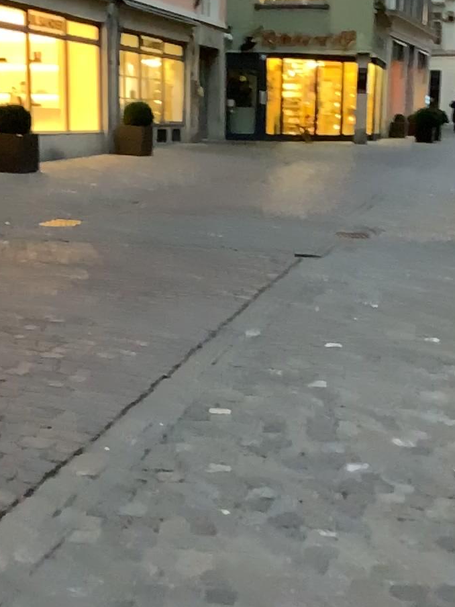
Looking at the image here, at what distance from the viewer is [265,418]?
4.36 meters

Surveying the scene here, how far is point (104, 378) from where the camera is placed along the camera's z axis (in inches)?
193

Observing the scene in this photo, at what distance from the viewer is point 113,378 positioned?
492 cm

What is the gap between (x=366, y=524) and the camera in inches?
128

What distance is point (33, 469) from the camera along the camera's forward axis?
374 centimetres

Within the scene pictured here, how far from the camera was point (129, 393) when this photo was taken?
469 centimetres

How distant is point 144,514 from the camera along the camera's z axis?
3353mm
